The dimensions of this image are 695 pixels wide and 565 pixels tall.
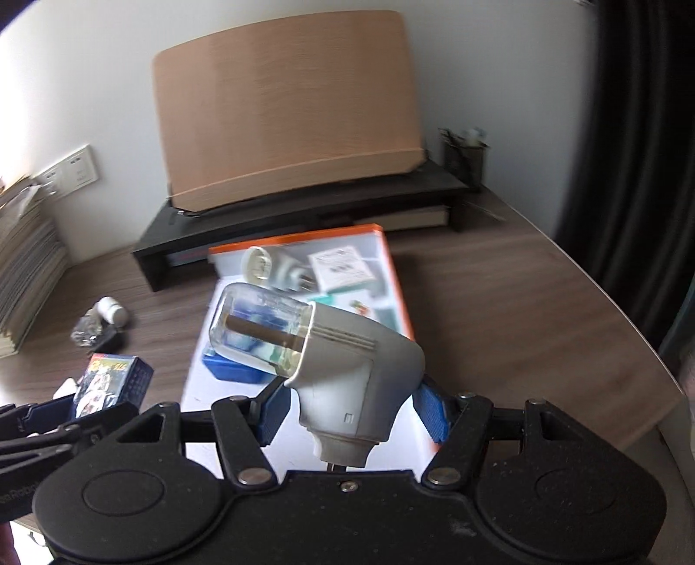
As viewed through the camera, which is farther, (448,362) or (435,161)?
(435,161)

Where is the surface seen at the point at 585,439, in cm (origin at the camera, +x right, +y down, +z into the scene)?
(5.9, 3.4, 6.0)

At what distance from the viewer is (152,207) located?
1.815 feet

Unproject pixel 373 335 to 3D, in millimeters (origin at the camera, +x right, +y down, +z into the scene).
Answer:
(9, 11, 118)

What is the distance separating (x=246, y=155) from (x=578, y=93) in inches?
30.44

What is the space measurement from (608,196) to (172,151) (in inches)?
35.34

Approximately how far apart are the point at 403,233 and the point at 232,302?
1.304 feet

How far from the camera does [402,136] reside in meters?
0.434

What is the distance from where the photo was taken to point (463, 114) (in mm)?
546

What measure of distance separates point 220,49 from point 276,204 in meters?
0.265

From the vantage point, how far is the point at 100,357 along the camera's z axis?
17.1cm

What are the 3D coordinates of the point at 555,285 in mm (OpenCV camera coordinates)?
(271, -26, 363)

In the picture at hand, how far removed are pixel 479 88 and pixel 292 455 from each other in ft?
2.276

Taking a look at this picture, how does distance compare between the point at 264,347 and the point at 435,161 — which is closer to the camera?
the point at 264,347

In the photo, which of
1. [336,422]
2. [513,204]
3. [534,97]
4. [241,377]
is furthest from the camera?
[513,204]

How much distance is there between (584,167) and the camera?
22.78 inches

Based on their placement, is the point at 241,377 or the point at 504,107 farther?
the point at 504,107

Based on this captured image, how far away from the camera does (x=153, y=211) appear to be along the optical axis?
55.7cm

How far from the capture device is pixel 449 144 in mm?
521

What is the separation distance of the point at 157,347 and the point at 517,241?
0.525 meters

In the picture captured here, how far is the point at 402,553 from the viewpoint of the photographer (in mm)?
39

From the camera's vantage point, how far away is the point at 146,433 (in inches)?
2.84

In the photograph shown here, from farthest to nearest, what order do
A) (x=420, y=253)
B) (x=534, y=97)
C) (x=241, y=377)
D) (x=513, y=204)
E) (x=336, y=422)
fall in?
(x=513, y=204), (x=534, y=97), (x=420, y=253), (x=241, y=377), (x=336, y=422)
